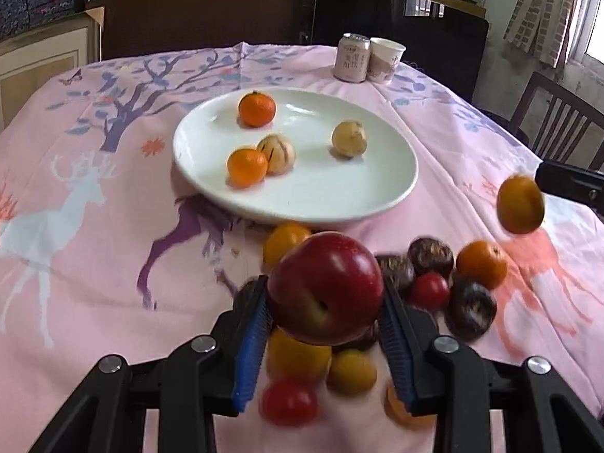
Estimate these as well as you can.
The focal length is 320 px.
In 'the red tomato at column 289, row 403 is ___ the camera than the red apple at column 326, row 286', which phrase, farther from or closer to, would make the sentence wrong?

closer to

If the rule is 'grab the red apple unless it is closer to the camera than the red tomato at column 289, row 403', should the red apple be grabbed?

no

